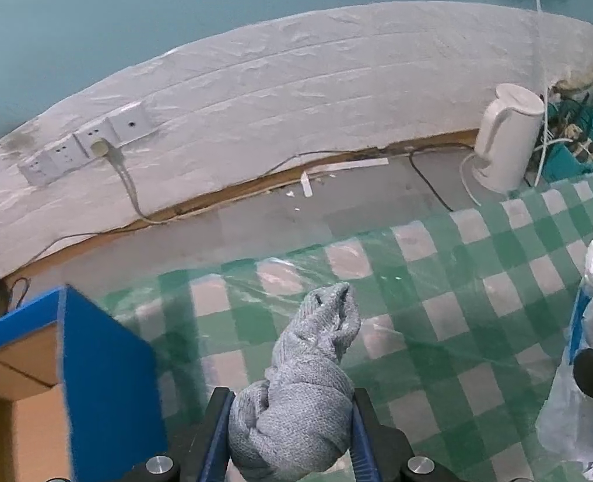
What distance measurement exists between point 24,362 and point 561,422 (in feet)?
1.198

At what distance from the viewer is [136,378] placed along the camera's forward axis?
0.724 feet

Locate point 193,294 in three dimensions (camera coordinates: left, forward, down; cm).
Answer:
(8.4, 28.2, 4.2)

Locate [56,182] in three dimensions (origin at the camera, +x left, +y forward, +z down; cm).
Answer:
(56.3, 71.0, -16.4)

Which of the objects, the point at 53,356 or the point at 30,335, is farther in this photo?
the point at 53,356

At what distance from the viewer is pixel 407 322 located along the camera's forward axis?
263 millimetres

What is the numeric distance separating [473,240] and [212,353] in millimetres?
239

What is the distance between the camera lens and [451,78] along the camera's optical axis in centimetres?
75.6

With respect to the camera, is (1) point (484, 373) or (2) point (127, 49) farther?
(2) point (127, 49)

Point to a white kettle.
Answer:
(505,145)

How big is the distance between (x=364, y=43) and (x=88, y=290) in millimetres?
870

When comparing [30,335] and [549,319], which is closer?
[30,335]

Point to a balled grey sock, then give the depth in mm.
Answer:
[298,410], 93 mm

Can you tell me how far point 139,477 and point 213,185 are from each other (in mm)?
843

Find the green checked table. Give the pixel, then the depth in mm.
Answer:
[465, 355], 246 mm

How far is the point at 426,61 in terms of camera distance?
71.2 centimetres

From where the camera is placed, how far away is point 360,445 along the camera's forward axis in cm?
8.4

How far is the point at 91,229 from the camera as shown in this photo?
0.848m

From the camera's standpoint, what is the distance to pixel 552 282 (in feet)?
0.888

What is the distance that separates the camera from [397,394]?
0.766 ft
